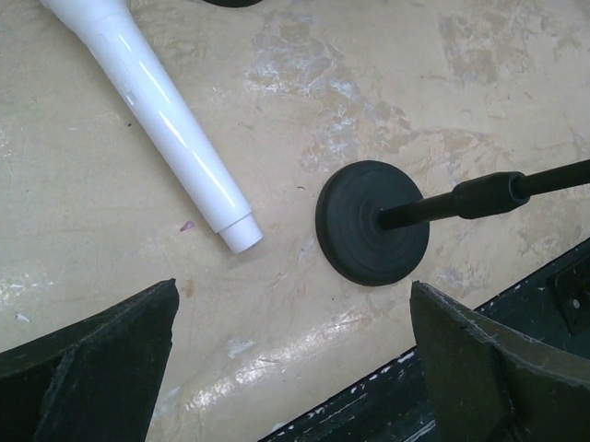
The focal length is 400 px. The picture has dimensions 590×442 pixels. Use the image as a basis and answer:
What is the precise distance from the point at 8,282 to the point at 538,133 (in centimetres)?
52.7

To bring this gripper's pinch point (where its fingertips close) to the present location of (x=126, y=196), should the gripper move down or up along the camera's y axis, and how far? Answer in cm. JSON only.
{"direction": "up", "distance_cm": 4.2}

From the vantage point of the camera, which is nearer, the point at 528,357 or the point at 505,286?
the point at 528,357

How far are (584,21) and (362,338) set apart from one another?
21.44 inches

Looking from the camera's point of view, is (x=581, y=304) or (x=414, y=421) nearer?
(x=414, y=421)

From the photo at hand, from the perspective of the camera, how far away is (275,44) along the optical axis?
1.107ft

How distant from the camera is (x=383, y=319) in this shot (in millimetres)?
340

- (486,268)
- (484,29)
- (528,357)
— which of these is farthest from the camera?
(484,29)

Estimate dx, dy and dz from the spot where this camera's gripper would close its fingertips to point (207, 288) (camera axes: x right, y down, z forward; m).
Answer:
(-0.062, 0.023, 0.141)

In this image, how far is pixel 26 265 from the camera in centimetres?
25.0

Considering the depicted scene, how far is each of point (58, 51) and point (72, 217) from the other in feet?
0.374

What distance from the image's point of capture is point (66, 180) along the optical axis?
0.265m

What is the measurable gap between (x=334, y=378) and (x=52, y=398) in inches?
10.52

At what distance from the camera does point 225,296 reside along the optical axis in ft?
0.962

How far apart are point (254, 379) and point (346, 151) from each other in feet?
0.663

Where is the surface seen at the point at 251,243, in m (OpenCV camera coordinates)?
(-0.030, 0.016, 0.279)

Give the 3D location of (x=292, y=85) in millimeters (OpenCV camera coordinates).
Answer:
(-2, -116, 338)

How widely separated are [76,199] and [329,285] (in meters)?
0.194

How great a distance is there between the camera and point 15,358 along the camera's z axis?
0.266ft

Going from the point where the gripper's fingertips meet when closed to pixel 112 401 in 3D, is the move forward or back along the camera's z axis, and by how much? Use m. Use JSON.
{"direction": "back", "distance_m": 0.048}

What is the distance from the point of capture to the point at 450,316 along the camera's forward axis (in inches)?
4.13

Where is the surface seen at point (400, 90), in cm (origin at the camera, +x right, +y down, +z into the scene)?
(10.3, -12.7, 38.2)

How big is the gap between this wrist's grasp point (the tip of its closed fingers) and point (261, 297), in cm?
16.0

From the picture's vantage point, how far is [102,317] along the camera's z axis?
0.107m

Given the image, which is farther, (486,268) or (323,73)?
(486,268)

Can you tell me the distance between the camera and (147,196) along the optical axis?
282 mm

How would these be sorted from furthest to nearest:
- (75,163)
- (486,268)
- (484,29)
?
(484,29), (486,268), (75,163)
